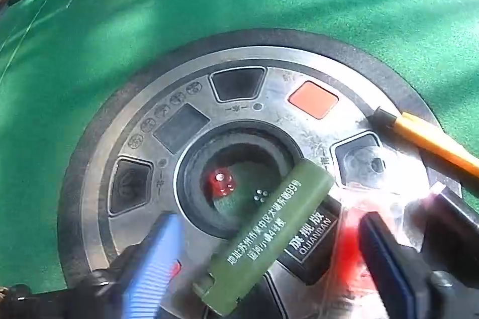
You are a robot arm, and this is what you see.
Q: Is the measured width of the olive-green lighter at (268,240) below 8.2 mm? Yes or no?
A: no
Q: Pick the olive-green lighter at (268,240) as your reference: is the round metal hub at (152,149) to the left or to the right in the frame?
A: left
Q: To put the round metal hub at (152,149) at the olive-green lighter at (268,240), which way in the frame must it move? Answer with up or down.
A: down
